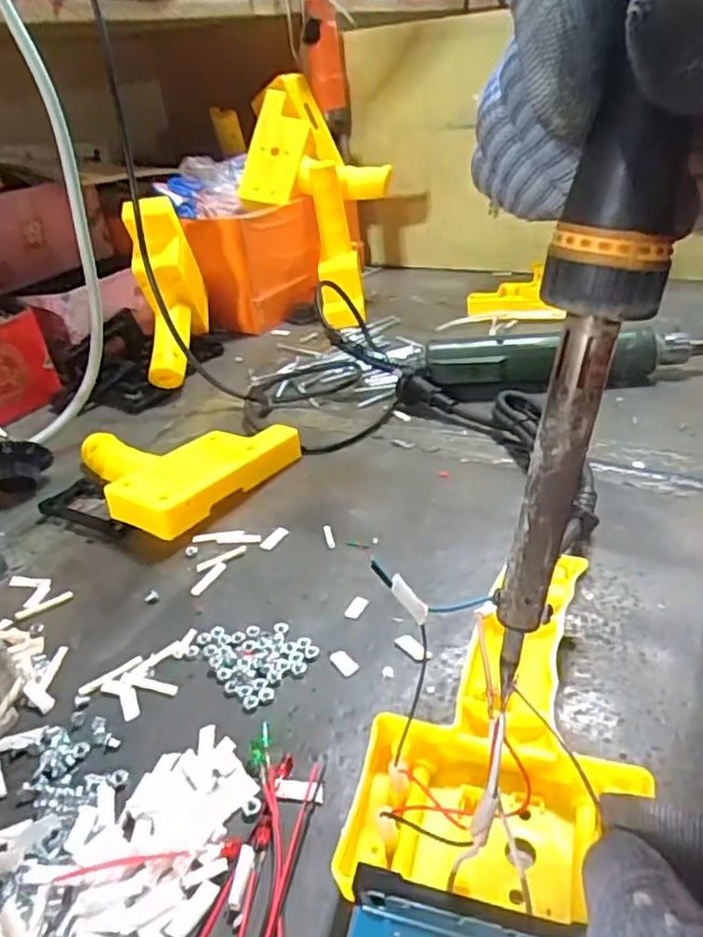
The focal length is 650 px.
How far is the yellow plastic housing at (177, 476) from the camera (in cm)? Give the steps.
Opposite edges: (82, 464), (300, 455)
Real size ≈ 15.5 cm
Size in the image = √((300 − 82)² + (464 − 455)²) = 218 px
Distance from the camera = focal length × real size ÷ size in the image = 650 × 15.5 ÷ 218 = 46.2 cm
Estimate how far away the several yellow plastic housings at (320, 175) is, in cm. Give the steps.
Opposite edges: (280, 75), (350, 327)
Real size ≈ 28.5 cm
Size in the image = √((350 − 280)² + (327 − 75)²) = 262 px
Distance from the camera = focal length × real size ÷ size in the image = 650 × 28.5 ÷ 262 = 70.7 cm
